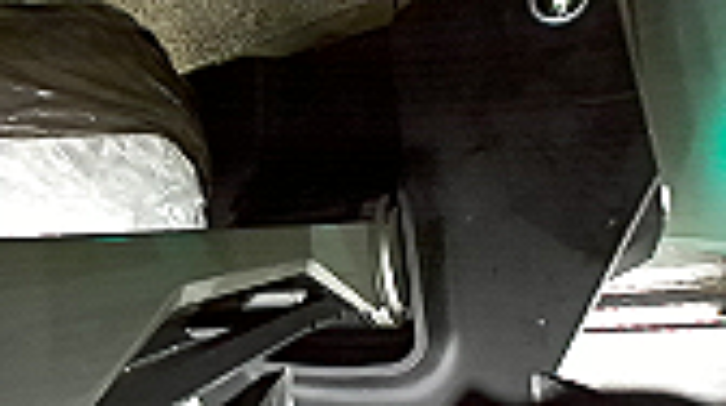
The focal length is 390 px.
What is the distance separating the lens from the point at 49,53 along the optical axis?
30.2 cm

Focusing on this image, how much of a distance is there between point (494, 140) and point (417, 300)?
0.646ft

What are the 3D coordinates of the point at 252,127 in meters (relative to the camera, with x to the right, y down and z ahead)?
(-0.154, -0.107, 0.549)

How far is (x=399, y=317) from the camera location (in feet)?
1.262

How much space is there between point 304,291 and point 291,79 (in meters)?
0.354

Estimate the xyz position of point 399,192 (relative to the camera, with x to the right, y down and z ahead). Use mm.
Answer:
(41, -13, 428)

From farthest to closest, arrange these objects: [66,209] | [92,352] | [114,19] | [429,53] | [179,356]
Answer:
[429,53] > [114,19] > [66,209] > [179,356] > [92,352]

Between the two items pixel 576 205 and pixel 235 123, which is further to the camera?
pixel 235 123

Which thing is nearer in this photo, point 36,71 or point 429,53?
point 36,71

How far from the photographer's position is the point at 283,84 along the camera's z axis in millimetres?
554

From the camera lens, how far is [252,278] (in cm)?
21.7

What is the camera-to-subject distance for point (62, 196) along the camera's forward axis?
27.6 centimetres

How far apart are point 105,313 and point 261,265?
0.289ft

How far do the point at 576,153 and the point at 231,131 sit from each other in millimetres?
437

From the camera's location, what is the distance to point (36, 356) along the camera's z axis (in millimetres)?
125

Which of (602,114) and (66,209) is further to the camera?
(602,114)

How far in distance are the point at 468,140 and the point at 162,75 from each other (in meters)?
0.324

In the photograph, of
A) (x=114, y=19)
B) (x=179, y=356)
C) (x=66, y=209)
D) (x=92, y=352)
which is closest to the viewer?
(x=92, y=352)

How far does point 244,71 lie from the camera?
57.7 centimetres

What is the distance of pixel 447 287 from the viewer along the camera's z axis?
42.2 centimetres

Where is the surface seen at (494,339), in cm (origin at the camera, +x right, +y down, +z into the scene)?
(13.7, 14.1, 40.6)

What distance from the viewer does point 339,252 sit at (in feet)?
1.021

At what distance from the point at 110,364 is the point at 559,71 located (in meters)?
0.459
